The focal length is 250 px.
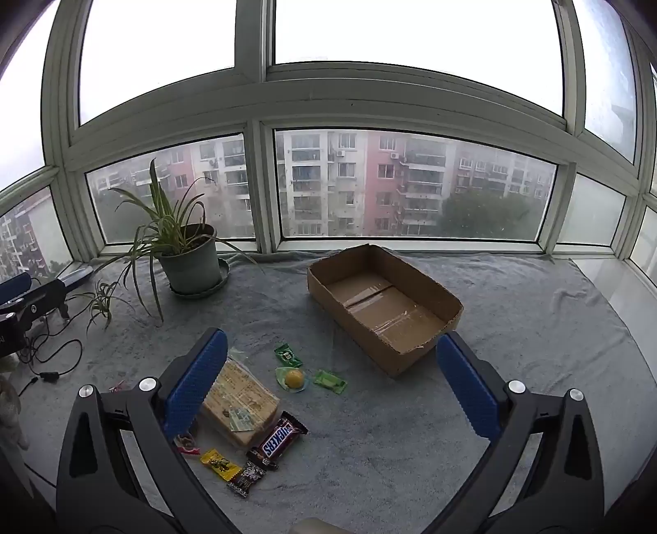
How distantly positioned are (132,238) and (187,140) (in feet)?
1.378

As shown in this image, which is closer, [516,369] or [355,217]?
[516,369]

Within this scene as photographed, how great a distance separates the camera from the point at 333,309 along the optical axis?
424 mm

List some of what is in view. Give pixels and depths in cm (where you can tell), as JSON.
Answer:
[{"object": "yellow candy", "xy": [220, 463], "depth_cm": 21.1}, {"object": "tan wrapped cake block", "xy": [240, 401], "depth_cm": 26.1}, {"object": "potted spider plant", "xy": [191, 263], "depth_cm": 44.1}, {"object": "empty cardboard box", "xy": [382, 300], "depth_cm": 48.2}, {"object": "white sill", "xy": [632, 296]}, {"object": "yellow round jelly", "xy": [294, 379], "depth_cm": 32.6}]

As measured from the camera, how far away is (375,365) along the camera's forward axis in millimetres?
359

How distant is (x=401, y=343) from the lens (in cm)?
38.7

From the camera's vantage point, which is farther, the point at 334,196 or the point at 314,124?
the point at 334,196

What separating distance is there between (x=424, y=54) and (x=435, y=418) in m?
0.701

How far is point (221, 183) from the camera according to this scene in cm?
57.3

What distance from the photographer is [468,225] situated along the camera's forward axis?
63.5 cm

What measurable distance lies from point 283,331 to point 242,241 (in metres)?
0.328

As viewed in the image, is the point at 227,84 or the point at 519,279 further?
the point at 519,279

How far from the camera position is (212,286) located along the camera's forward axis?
509 millimetres

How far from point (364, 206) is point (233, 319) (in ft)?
1.313

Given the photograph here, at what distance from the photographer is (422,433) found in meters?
0.257

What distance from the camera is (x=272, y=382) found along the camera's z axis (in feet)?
1.097

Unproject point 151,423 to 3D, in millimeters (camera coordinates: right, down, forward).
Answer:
(-52, 47, 48)

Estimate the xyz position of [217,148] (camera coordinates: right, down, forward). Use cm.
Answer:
(-27.1, -26.7, 52.4)
